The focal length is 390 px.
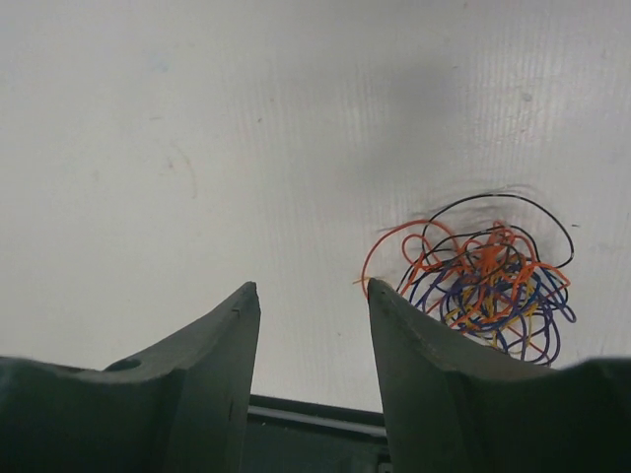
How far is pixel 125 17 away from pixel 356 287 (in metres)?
0.252

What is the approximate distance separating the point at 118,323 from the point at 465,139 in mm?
369

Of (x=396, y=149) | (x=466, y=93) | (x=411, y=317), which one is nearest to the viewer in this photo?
(x=411, y=317)

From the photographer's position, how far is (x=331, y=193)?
0.272 metres

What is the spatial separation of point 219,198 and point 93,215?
0.134 m

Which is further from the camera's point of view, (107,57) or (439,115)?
(107,57)

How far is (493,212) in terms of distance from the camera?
0.246m

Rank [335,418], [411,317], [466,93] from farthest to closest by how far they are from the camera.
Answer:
[335,418] → [466,93] → [411,317]

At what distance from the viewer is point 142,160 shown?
12.03 inches

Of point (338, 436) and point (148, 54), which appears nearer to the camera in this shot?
point (148, 54)

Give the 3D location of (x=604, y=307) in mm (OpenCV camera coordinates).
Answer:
(189, 44, 250)

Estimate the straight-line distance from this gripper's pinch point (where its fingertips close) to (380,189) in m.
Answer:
0.131

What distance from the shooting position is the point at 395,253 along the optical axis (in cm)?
27.7

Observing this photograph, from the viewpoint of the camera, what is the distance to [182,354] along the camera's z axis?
0.080m

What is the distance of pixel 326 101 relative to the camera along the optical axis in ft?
0.812

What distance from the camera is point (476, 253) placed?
0.241 m

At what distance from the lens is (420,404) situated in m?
0.077

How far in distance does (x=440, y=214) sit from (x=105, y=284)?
0.320m

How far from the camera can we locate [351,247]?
0.285 metres

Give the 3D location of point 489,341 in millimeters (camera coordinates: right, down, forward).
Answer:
(121, 70, 269)

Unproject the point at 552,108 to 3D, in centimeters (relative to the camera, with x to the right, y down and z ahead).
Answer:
(13.3, -7.5, 21.4)

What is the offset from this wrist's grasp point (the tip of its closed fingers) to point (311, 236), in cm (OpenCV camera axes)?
(-0.3, -2.1, 14.1)

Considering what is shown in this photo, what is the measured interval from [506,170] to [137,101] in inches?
10.34

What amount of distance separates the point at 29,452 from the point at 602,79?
267 millimetres

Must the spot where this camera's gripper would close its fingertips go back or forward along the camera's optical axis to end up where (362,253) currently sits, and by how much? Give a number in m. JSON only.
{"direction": "forward", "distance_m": 0.135}

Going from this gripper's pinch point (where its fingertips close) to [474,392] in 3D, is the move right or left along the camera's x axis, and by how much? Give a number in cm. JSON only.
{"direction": "right", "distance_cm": 2.2}

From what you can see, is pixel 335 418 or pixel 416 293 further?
pixel 335 418
